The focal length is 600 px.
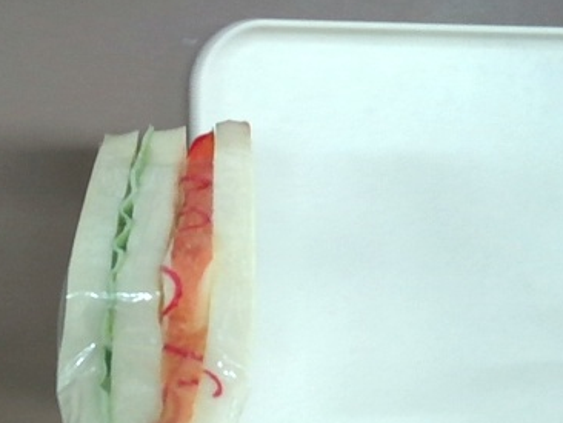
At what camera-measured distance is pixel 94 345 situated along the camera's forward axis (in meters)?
0.135

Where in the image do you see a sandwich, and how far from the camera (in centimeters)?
[153, 385], 12.9 centimeters

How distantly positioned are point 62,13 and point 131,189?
18.6 centimetres

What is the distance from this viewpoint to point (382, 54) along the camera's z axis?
328mm

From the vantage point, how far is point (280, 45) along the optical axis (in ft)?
1.055

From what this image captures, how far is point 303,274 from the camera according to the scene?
34.5cm

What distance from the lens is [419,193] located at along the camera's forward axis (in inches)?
13.49

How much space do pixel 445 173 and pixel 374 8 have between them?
9.5cm

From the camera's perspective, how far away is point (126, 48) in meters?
0.317

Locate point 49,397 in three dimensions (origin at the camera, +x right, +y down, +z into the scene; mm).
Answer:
(-143, 115, 348)

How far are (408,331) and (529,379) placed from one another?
0.276 ft

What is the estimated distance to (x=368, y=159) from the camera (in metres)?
0.336

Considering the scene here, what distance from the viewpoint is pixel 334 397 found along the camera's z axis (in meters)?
0.362

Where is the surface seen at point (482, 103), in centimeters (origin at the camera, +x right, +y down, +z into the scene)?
(10.7, -5.7, 33.7)

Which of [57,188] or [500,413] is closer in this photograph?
[57,188]

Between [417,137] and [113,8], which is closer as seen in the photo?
[113,8]

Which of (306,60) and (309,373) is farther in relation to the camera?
(309,373)

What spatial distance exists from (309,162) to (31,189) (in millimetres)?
155
